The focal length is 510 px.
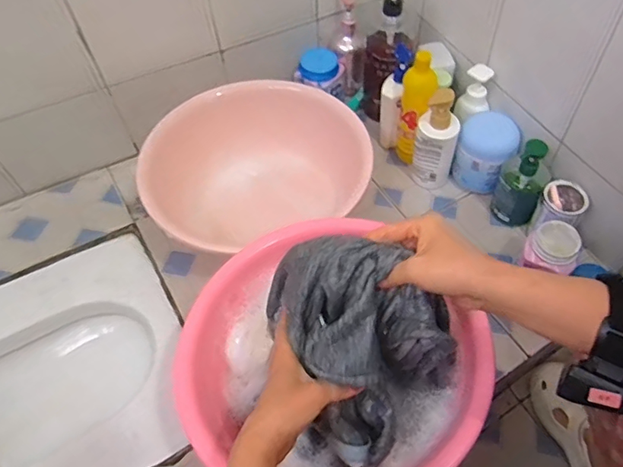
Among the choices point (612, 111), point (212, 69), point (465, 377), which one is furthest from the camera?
point (212, 69)

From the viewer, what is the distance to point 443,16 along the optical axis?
2.954 ft

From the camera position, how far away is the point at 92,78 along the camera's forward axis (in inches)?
33.72

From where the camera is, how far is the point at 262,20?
0.907 metres

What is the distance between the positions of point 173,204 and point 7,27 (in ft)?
1.036

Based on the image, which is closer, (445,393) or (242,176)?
(445,393)

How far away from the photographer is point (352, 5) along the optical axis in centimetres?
92.9

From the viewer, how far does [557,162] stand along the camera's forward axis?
0.787 meters

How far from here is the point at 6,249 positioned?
0.897 meters

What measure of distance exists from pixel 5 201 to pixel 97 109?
0.747ft

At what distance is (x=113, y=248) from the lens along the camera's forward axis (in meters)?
0.892

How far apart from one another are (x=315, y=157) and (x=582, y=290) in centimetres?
57.0

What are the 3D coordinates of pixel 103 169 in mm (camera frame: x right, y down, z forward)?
(-368, -115, 975)

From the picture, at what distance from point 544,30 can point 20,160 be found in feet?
2.832

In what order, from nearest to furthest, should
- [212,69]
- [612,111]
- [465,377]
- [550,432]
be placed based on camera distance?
1. [465,377]
2. [612,111]
3. [550,432]
4. [212,69]

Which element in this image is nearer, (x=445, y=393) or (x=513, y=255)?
(x=445, y=393)

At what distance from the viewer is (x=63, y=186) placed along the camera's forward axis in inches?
38.18

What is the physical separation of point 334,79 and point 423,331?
2.100 feet

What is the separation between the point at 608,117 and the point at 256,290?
56.3 cm

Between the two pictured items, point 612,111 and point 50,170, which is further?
point 50,170

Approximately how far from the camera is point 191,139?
84.9 cm

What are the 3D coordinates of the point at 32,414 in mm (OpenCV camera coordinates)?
(-414, 274, 832)

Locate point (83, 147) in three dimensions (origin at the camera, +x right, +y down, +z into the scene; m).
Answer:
(-0.388, -0.150, 0.940)
